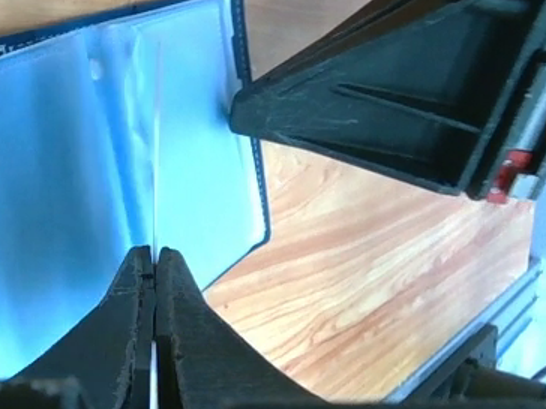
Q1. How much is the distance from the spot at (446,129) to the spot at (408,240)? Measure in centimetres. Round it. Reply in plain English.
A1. Looks like 21 cm.

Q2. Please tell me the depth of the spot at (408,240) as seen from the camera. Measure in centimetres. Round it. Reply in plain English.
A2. Looks like 43 cm.

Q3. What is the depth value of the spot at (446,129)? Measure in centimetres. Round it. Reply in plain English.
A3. Looks like 23 cm.

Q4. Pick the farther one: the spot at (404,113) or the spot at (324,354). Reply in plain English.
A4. I'd go with the spot at (324,354).

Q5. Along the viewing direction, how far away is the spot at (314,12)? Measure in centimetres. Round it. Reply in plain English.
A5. 29 cm from the camera.

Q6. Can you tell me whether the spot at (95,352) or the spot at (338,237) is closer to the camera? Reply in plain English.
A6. The spot at (95,352), by the look of it.

